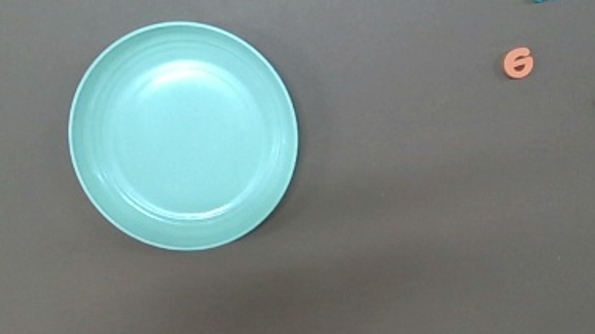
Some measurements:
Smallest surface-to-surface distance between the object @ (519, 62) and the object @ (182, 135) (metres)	0.186 m
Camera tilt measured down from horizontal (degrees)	81°
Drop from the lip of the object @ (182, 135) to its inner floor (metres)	0.017 m
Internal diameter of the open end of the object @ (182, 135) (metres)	0.185 m
